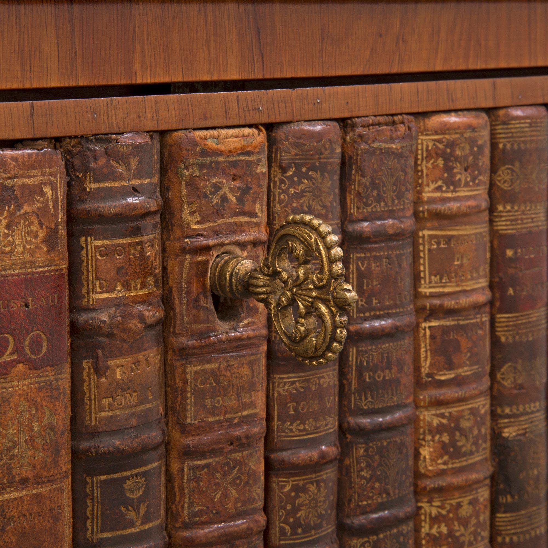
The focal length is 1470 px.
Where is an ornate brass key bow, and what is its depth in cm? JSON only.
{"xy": [296, 287], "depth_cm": 38.7}
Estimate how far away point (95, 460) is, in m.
0.401
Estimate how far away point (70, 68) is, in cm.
38.9
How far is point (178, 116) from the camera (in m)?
0.401
